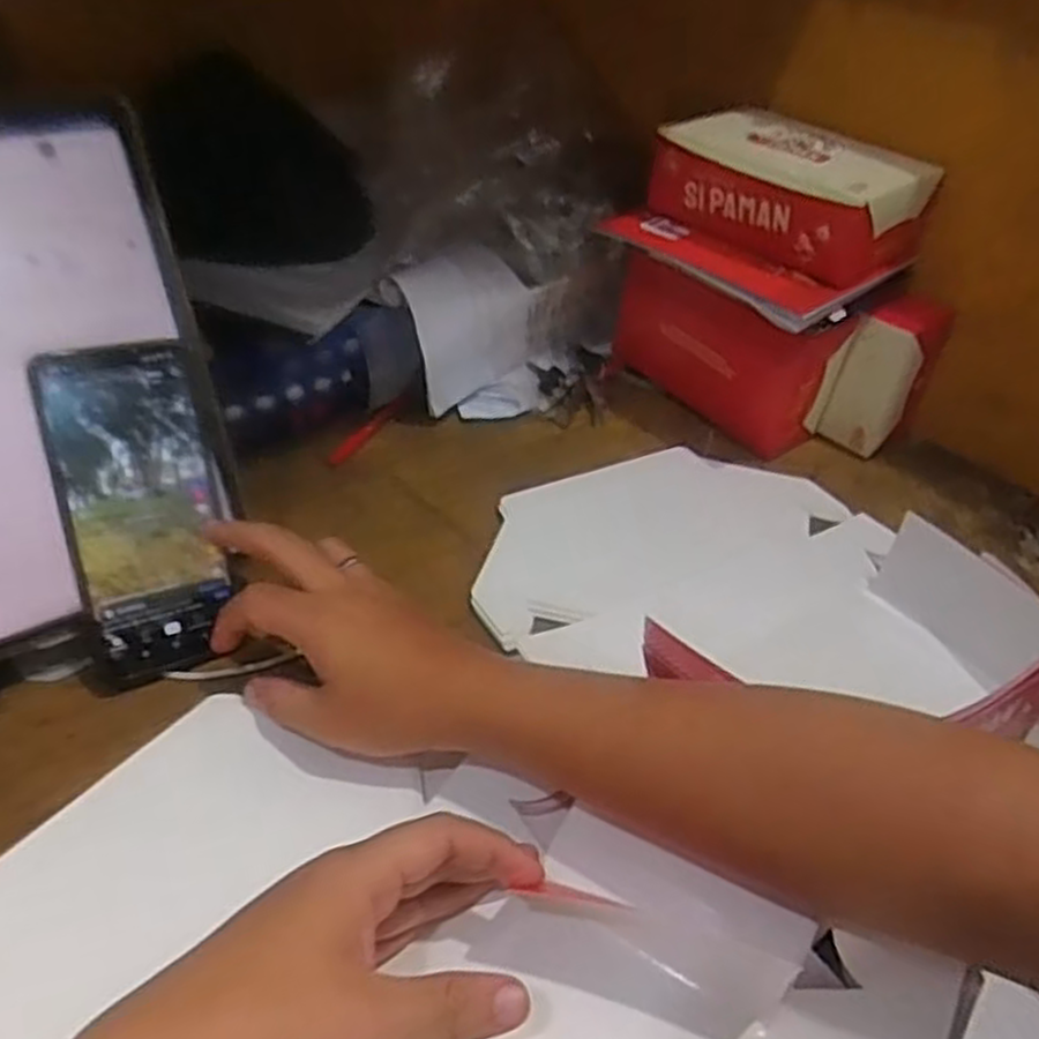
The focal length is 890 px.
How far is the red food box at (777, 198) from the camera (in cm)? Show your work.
Edges: (654, 152), (919, 238)
True size parallel to the image plane ≈ 20.6 cm
Apparent size = √((919 - 654)² + (238 - 152)²) = 279 px
Depth = focal length · true size / apparent size = 890 · 20.6 / 279 = 65.7 cm
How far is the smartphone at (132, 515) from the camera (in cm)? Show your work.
Edges: (106, 345), (185, 672)
True size parallel to the image plane ≈ 17.8 cm
Apparent size = √((185 - 106)² + (672 - 345)²) = 336 px
Depth = focal length · true size / apparent size = 890 · 17.8 / 336 = 47.1 cm
